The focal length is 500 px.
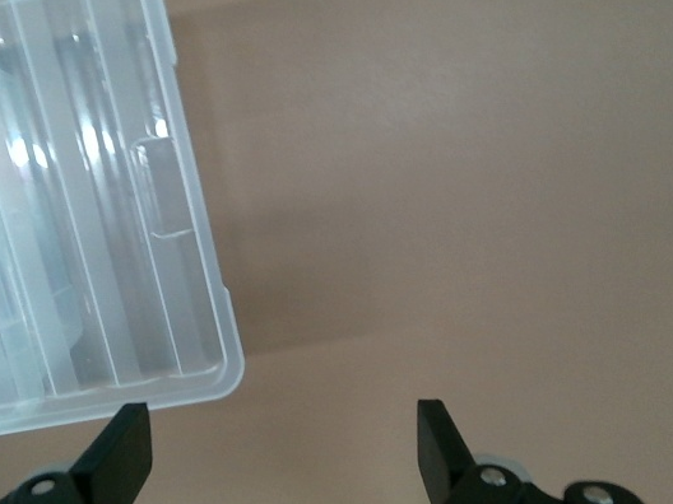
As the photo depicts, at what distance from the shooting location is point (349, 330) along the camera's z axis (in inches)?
24.74

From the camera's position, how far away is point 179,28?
551mm

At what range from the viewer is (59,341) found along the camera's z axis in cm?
46.2

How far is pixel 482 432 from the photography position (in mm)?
661

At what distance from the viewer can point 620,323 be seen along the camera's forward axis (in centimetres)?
63.6

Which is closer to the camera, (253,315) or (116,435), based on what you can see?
(116,435)

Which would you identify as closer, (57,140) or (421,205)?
(57,140)

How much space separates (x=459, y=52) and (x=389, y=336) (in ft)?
1.153

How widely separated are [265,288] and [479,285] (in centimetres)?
26.6

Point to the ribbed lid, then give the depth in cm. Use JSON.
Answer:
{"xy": [47, 181], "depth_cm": 43.0}

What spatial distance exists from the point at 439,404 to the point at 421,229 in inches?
18.42

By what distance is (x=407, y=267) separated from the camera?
614mm

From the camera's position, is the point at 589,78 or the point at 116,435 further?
the point at 589,78

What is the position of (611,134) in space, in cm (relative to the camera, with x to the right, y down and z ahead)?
(32.4, -14.0, 58.7)

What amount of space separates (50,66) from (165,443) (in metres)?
0.481

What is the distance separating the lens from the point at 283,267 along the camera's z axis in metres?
0.611

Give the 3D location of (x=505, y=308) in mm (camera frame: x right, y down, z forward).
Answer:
(211, 71, 628)

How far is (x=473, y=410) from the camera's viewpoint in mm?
654
